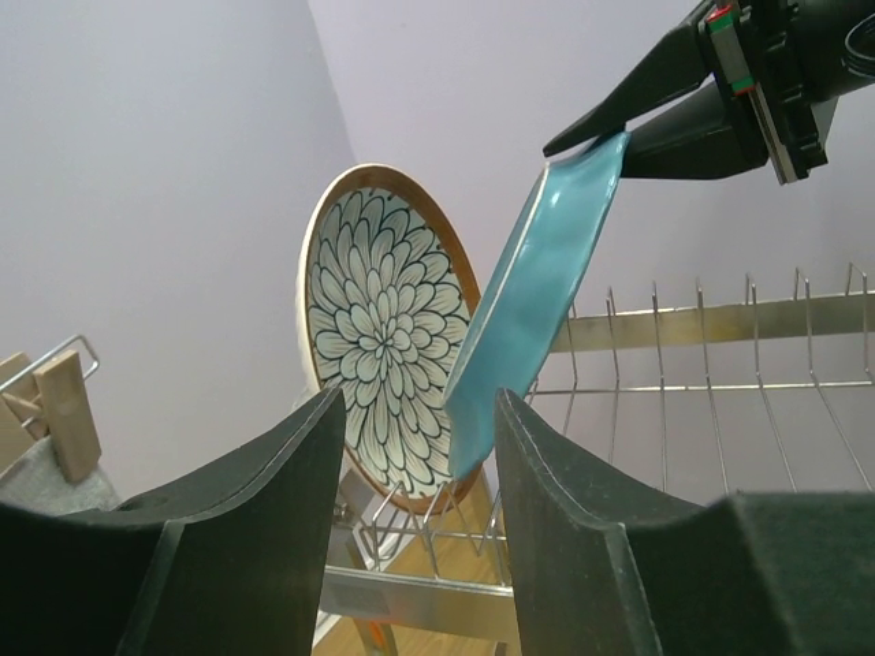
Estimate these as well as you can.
The floral plate at column 387, row 286 lies to the gripper's left.
Measured from the camera, the floral plate at column 387, row 286 is 14in away.
